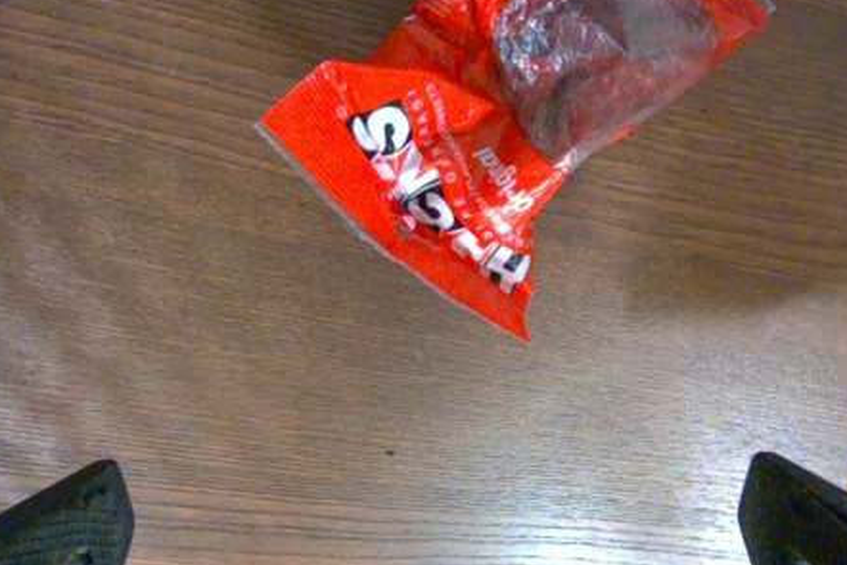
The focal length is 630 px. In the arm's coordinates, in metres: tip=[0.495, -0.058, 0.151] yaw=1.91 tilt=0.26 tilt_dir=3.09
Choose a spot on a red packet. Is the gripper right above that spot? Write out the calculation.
Red packet: pixel (487, 117)
Where the gripper would land: (399, 270)
Gap right in the image ≈ 0.028 m
Gap up in the image ≈ 0.059 m
Image right, in the arm's axes = (cos(yaw), sin(yaw)) = (cos(1.91), sin(1.91)) = (-0.333, 0.943)
Image up, in the arm's axes = (-sin(yaw), cos(yaw)) = (-0.943, -0.333)
Move = gap right · image right + gap up · image up = 0.028 · (-0.333, 0.943) + 0.059 · (-0.943, -0.333) = (-0.065, 0.007) m
Goal = tip + move = (0.495, -0.058) + (-0.065, 0.007) = (0.430, -0.051) m
Length of the move = √((-0.065)² + 0.007²) = 0.065 m
Lined up (within 0.02 m)? 0.065 ≥ 0.02, so no
